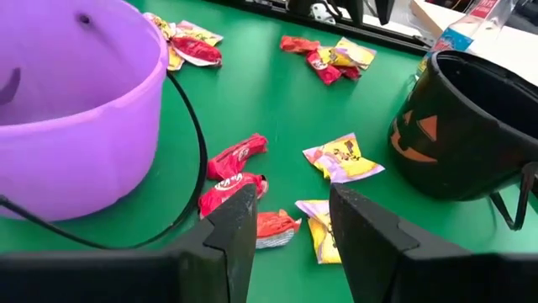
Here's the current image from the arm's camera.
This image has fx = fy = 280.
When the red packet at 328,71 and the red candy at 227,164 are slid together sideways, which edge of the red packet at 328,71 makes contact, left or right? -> left
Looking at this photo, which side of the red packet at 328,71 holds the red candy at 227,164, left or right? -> left
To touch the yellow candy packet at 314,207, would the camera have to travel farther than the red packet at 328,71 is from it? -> no
